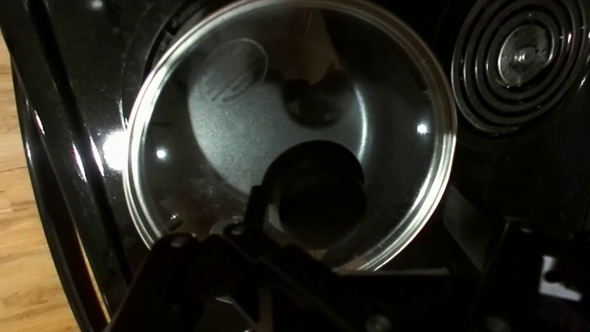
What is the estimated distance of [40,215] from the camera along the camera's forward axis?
1.047 feet

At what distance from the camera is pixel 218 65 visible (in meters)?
0.24

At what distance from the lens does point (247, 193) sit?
298 millimetres

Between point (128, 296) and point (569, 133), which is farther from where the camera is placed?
point (569, 133)

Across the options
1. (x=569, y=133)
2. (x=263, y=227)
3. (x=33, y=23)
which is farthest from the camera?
(x=569, y=133)

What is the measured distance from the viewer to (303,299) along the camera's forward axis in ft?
0.26

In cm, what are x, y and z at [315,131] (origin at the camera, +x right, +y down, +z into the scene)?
(1.7, -3.1, 29.0)

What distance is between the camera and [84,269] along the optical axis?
0.36 metres

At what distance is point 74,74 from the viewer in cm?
24.0

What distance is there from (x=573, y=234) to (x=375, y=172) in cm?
34.4

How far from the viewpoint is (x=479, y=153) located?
1.166 feet

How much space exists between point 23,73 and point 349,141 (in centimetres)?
24.2

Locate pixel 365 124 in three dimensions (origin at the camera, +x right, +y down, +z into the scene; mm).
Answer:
(57, -36, 281)

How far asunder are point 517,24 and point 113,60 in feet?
1.12

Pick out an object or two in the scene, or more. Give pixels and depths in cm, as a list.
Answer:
- lid (272, 124): 28.2 cm

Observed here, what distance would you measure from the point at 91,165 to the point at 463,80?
1.072 feet

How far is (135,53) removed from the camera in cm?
24.4

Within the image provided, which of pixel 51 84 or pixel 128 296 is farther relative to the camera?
pixel 51 84
